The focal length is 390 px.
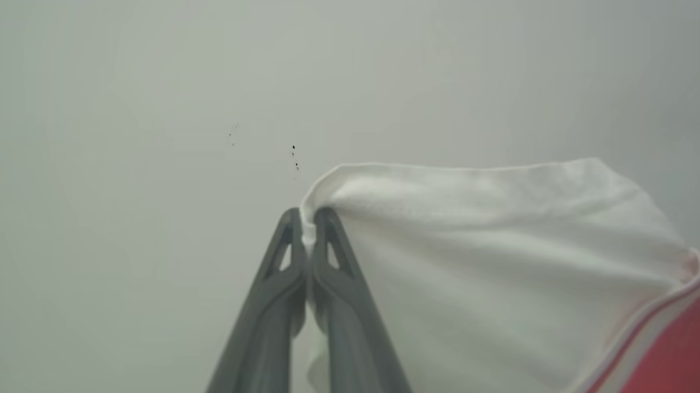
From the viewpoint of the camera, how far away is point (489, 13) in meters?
0.405

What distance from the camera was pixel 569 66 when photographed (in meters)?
0.411

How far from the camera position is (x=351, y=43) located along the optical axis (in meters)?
0.396

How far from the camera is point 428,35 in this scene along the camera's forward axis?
15.87 inches

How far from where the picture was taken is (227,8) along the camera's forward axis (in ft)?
1.254

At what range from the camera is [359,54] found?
39.7cm

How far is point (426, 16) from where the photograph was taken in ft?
1.319

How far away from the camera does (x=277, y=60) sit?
389mm

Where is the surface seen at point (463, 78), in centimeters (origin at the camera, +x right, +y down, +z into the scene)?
(11.9, -12.5, 41.1)

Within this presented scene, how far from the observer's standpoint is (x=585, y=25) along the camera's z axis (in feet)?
1.341

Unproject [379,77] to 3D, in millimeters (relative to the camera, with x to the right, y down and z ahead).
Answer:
(31, -126, 405)

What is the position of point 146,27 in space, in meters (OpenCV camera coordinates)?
(-0.207, -0.173, 0.373)
